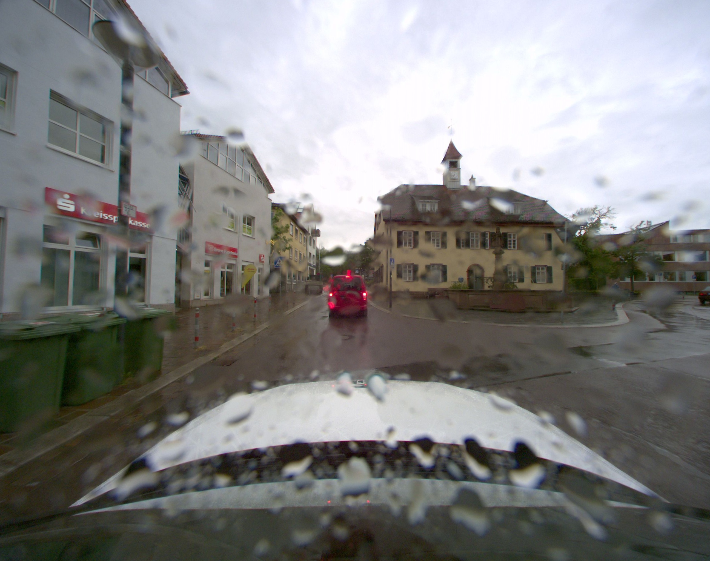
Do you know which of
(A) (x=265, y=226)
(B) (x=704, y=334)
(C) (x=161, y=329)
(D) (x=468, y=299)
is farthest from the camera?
(A) (x=265, y=226)

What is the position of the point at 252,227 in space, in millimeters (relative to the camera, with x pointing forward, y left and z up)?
(20635, 8379, 3924)

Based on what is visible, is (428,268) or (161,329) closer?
(161,329)

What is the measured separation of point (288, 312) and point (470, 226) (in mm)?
19136

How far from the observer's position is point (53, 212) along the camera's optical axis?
736cm

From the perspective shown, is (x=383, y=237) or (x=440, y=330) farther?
(x=383, y=237)

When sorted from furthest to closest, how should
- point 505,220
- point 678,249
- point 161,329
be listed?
1. point 678,249
2. point 505,220
3. point 161,329

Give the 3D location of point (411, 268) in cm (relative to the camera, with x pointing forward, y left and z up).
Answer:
(2481, -478, 99)

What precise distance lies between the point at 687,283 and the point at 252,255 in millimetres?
62892

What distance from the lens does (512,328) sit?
333 inches

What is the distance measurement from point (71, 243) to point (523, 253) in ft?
96.0

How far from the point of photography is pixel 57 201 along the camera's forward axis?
7.43 metres

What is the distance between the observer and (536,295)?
13261 mm

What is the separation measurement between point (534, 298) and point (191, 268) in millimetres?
18103

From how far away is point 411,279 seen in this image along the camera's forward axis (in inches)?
969

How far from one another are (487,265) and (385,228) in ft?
32.9

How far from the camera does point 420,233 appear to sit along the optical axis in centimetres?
2470

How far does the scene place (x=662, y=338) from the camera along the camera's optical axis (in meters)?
7.03

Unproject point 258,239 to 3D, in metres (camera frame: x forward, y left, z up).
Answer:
(21.18, 8.06, 3.14)

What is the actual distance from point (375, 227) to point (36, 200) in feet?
97.5

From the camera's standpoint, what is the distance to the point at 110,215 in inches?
341

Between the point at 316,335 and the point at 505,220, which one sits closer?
the point at 316,335

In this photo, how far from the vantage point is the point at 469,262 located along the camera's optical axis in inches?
971
